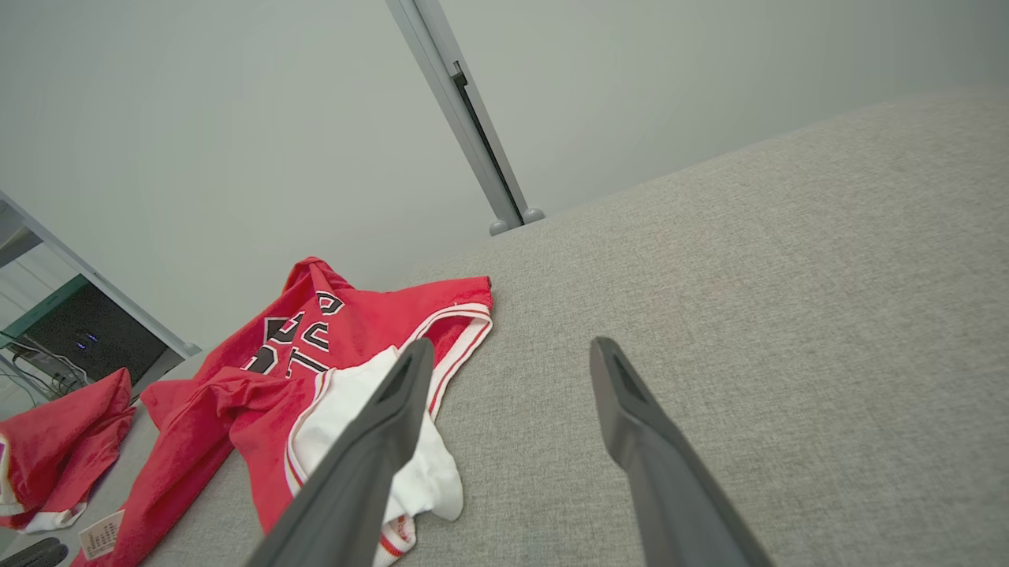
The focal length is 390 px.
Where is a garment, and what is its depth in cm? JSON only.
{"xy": [331, 324], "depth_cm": 31.1}
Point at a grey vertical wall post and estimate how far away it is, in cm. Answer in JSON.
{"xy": [506, 201], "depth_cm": 71.3}
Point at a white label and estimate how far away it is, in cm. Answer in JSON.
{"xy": [99, 534], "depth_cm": 27.3}
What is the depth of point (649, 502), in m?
0.066
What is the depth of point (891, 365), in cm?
14.1
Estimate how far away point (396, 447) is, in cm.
7.8
